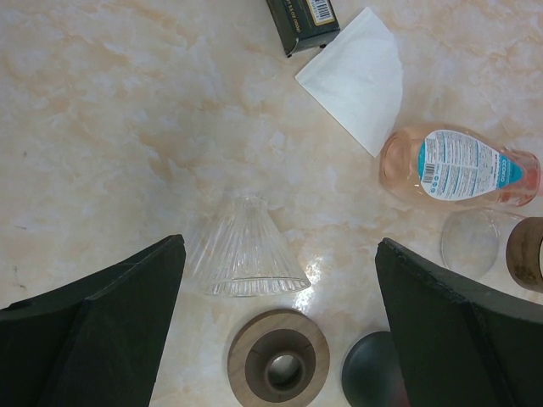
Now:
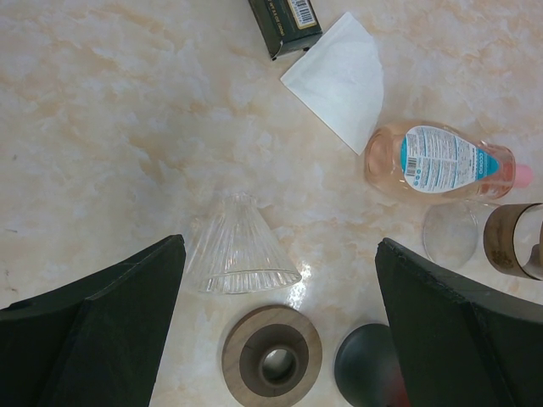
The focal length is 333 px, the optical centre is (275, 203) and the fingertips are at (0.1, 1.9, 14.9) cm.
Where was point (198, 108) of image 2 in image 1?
[209, 106]
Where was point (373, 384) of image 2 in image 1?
[381, 395]
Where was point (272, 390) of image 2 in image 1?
[278, 396]
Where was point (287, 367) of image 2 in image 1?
[293, 373]
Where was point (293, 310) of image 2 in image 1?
[301, 315]
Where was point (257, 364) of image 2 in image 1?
[263, 369]
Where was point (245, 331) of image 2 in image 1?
[252, 336]
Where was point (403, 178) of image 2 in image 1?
[419, 184]
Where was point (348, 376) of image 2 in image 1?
[355, 383]
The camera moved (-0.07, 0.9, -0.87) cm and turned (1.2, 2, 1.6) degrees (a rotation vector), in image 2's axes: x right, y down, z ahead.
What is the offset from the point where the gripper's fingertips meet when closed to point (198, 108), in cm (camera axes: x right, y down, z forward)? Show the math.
In image 1: (209, 106)
Lens distortion: small
Without the rotation = (209, 106) rotated by (-1.2, -2, -1.6) degrees = (195, 115)
Parallax in y = 115 − 108 = 7 px, too small to triangulate
Depth ≈ 31.9 cm
Right of the camera ≈ -7.5 cm
Down from the camera ≈ -9.2 cm
Offset = (right, down, depth) − fingertips = (-7.5, -9.2, 31.9) − (0.1, 1.9, 14.9) = (-7.6, -11.1, 17.0) cm
Is that point where the fingertips would close? no
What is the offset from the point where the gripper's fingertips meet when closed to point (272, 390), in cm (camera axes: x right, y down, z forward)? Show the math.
In image 1: (278, 396)
Lens distortion: small
Without the rotation = (278, 396) rotated by (-1.2, -2, -1.6) degrees = (272, 405)
Parallax in y = 405 − 390 = 15 px
Pixels from centre = 405 − 203 = 202 px
Depth = (focal length × move down − pixels from centre × move ahead) / parallax = (333 × 0.9 − 202 × (-0.87)) / 15 = (299.7 − (-175.74)) / 15 = 475.44 / 15 = 31.7 cm
Right of the camera ≈ -0.3 cm
Down from the camera ≈ 18.0 cm
Offset = (right, down, depth) − fingertips = (-0.3, 18.0, 31.7) − (0.1, 1.9, 14.9) = (-0.4, 16.1, 16.8) cm
Is that point where the fingertips would close? no
